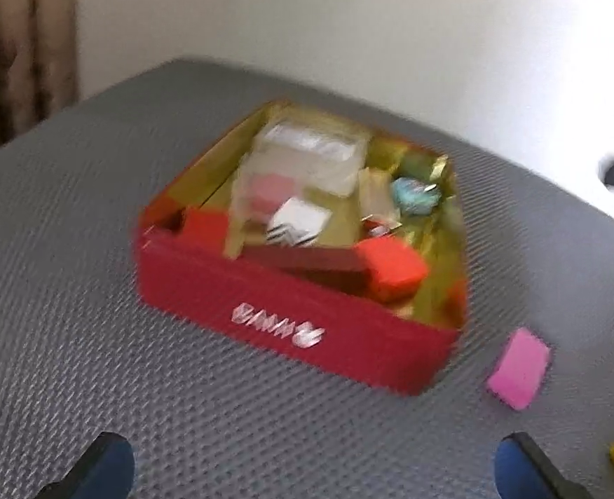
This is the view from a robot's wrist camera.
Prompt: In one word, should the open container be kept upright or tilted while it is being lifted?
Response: Upright

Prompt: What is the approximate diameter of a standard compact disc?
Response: About 12 centimetres

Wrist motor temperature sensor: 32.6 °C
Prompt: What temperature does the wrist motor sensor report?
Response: The wrist motor sensor reports a temperature of 32.6 °C.

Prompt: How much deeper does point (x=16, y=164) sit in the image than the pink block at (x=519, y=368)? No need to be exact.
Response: around 3 in

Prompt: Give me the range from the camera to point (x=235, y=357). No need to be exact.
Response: around 8 in

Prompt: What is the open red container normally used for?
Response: Storing small items

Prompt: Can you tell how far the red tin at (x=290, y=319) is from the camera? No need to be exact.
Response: around 8 in

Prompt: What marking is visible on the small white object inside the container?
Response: Dark stripes

